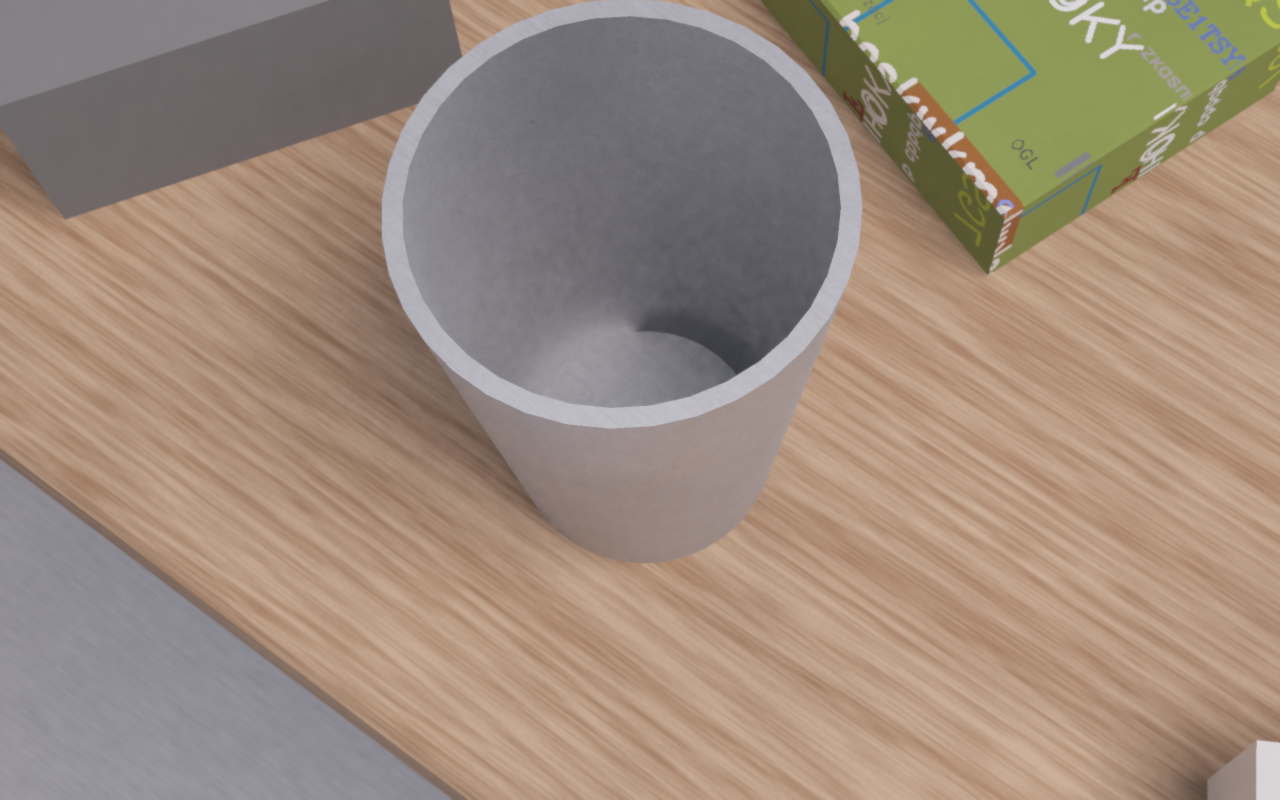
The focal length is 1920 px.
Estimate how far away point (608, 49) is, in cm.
29.1
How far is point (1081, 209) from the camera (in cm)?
37.2
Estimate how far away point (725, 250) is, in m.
0.331
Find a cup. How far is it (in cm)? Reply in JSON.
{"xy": [626, 260], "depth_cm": 34.3}
